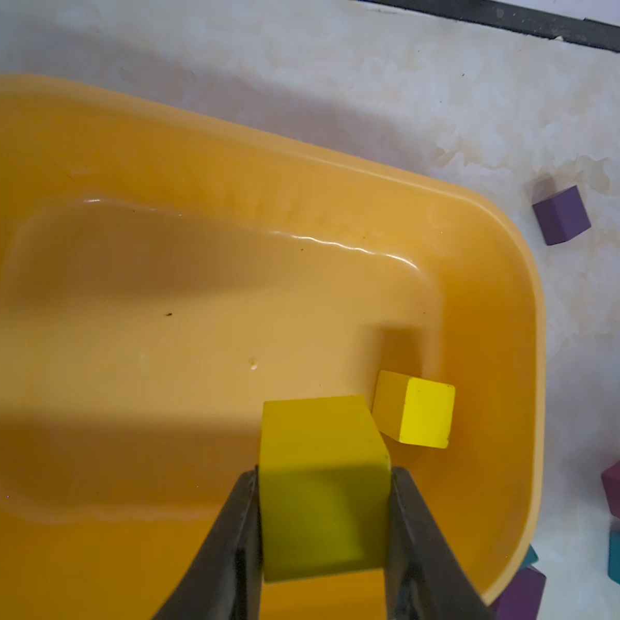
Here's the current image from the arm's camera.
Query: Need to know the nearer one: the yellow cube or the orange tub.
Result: the yellow cube
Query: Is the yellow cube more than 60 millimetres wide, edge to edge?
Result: no
